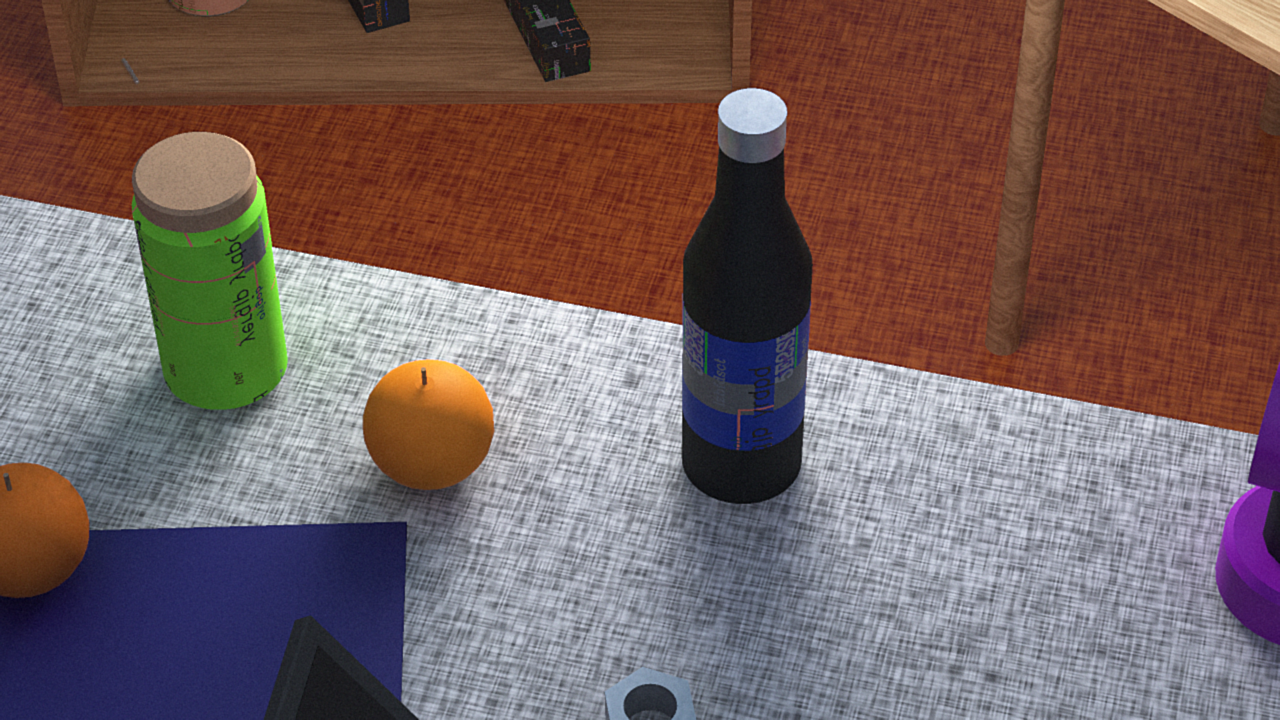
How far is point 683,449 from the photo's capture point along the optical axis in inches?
54.56

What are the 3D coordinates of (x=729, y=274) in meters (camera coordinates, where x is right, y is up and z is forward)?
(0.041, 0.039, 1.274)

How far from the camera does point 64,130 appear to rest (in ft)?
8.28

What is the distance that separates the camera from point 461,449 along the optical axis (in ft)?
4.44

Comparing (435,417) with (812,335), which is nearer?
(435,417)

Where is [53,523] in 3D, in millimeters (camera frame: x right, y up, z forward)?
(-272, -76, 1305)

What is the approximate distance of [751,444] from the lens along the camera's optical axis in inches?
53.06

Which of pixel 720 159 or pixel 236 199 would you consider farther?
pixel 236 199

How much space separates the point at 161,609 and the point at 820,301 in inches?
43.97

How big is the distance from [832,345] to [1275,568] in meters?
1.04

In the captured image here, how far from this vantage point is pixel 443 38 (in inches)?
101.67

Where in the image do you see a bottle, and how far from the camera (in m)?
[746,315], 1.283 m

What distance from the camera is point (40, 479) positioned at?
4.314 feet

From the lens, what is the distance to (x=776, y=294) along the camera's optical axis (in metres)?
1.28

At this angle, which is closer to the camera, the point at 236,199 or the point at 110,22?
the point at 236,199

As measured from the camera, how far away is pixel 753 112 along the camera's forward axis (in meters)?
1.23

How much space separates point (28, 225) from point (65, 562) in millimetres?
270

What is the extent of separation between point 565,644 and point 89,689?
22.2 cm
